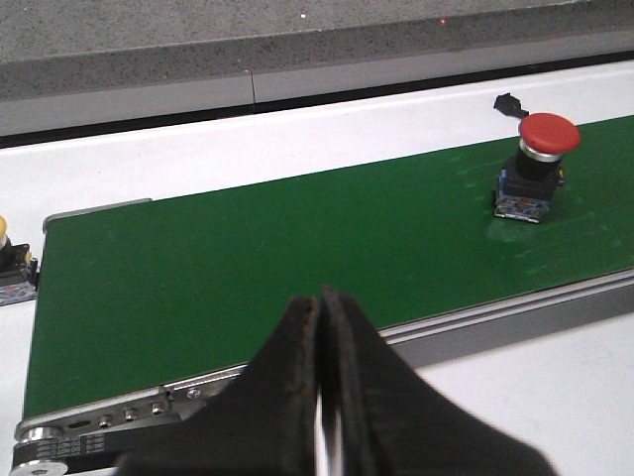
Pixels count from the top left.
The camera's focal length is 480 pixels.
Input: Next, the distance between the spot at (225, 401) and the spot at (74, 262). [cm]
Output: 30.8 centimetres
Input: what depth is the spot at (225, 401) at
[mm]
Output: 70 millimetres
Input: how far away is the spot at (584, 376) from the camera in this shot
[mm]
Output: 354 millimetres
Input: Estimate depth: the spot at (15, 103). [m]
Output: 0.490 metres
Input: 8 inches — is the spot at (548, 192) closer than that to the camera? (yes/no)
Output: no
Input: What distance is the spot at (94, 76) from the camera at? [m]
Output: 0.484 metres
